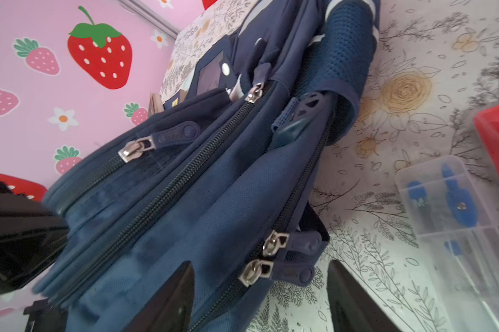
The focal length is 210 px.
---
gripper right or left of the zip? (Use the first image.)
right

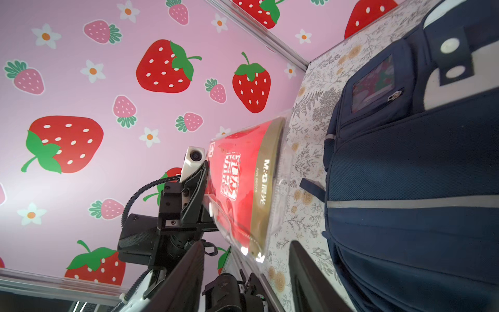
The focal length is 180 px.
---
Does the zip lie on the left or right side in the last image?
right

